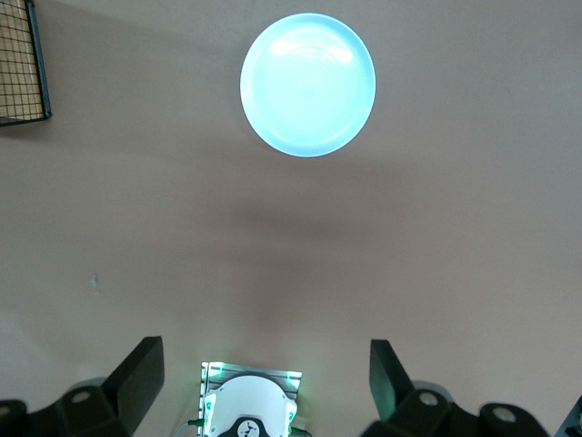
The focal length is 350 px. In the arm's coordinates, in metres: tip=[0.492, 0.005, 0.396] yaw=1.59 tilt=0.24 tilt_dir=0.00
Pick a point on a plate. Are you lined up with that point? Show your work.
Plate: pixel (307, 77)
Spot straight below the gripper: (284, 168)
Offset right in the picture ≈ 0.034 m
Offset up in the picture ≈ 0.129 m
Picture right, in the arm's axes = (cos(yaw), sin(yaw)) = (cos(1.59), sin(1.59)) = (-0.019, 1.000)
Picture up, in the arm's axes = (-sin(yaw), cos(yaw)) = (-1.000, -0.019)
Move = offset right × picture right + offset up × picture up = 0.034 × (-0.019, 1.000) + 0.129 × (-1.000, -0.019) = (-0.130, 0.032) m
New position = tip + move = (0.492, 0.005) + (-0.130, 0.032) = (0.362, 0.037) m
Length of the move = √((-0.130)² + 0.032²) = 0.134 m
Lined up (within 0.02 m)? 0.134 ≥ 0.02, so no
